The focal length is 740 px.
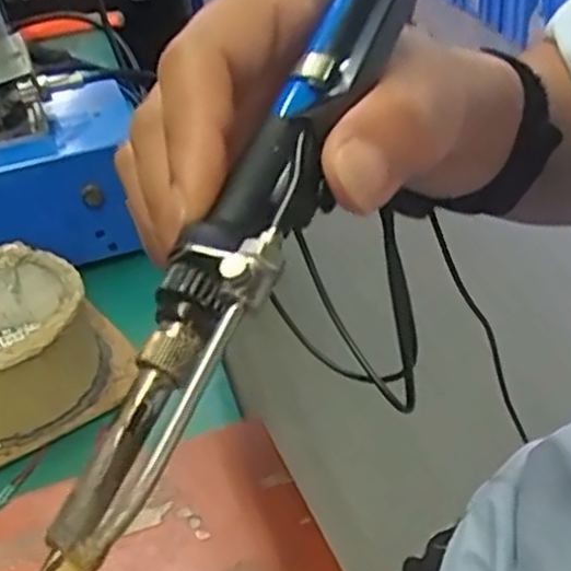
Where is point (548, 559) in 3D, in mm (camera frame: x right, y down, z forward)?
(120, 125, 335)

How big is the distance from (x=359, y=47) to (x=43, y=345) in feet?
0.566

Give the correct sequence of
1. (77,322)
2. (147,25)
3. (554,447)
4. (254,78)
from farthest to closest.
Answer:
(147,25)
(554,447)
(77,322)
(254,78)

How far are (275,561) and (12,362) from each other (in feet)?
0.447

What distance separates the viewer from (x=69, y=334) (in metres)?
0.304

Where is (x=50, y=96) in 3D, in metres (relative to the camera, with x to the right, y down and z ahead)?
(-0.125, -0.099, 0.401)

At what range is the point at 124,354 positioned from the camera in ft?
1.141

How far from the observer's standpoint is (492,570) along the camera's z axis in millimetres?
344

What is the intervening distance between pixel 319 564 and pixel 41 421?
152mm

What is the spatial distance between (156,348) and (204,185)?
0.134 ft

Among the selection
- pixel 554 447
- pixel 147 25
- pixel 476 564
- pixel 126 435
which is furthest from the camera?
pixel 147 25

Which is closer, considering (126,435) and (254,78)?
(126,435)

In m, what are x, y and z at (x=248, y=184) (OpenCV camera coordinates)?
(-0.009, -0.024, 0.180)

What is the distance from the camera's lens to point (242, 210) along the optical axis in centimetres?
17.6

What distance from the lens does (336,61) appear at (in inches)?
7.69

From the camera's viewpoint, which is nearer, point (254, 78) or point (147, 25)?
point (254, 78)

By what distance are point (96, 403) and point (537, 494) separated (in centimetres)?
22.3

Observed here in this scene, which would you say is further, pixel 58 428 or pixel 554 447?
pixel 554 447

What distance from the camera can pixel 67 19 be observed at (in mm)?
711

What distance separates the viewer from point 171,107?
0.183m

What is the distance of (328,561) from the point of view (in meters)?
0.214

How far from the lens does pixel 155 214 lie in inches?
7.74

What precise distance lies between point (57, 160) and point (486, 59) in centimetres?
20.5
